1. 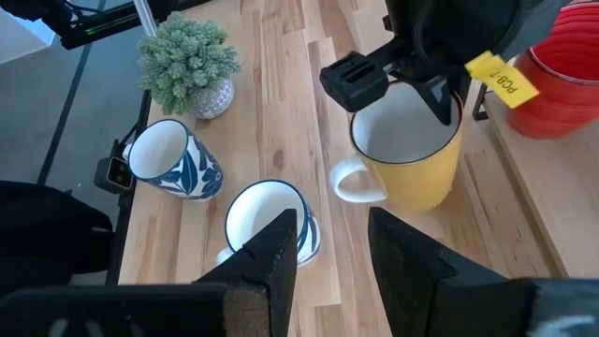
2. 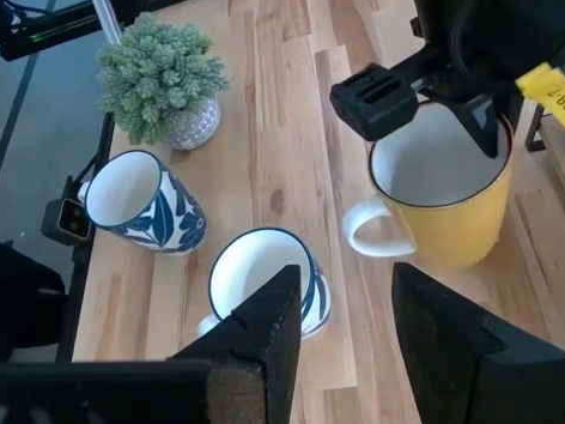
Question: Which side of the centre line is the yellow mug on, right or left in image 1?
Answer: right

